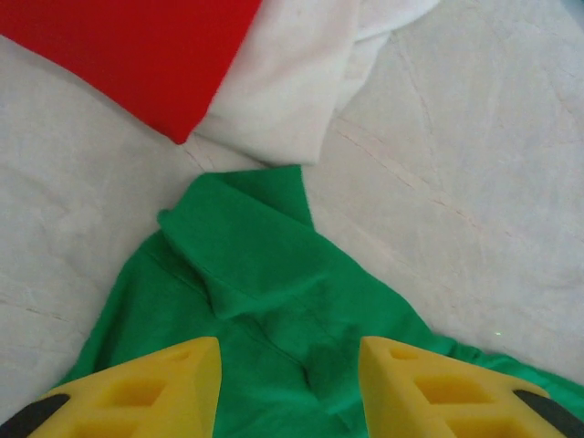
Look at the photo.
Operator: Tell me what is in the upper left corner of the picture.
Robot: It is a piece of bright red fabric.
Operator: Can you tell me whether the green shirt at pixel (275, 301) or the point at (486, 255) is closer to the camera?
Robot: The green shirt at pixel (275, 301)
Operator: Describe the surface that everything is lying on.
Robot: It is a pale, off-white surface with faint, marble-like veins.
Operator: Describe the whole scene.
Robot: Red, white and green pieces of cloth lie on a pale, veined surface, with the red and white ones at the top and the crumpled green one below. Two yellow gripper fingers with dark parts reach in from the bottom edge, over the green cloth.
